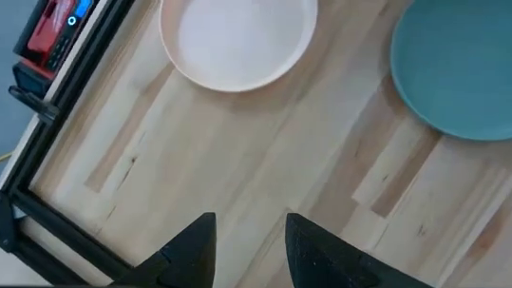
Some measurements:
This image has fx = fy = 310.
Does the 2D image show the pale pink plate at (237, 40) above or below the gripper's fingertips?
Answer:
Above
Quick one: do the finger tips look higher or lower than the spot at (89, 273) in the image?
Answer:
Higher
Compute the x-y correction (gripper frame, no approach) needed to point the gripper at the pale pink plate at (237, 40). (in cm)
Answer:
Right 0.2 cm, up 8.1 cm
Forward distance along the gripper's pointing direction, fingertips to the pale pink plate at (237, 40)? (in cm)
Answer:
31.4 cm
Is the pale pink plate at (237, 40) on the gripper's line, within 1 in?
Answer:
No
